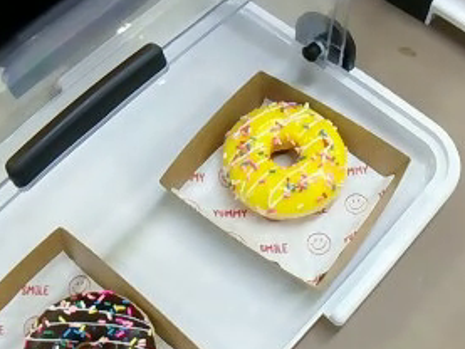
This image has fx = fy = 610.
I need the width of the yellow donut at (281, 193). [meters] 0.091
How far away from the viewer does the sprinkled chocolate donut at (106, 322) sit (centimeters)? 38.4
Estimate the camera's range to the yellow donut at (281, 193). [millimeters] 436
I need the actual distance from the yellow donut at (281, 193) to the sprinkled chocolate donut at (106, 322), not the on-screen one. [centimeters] 15.3
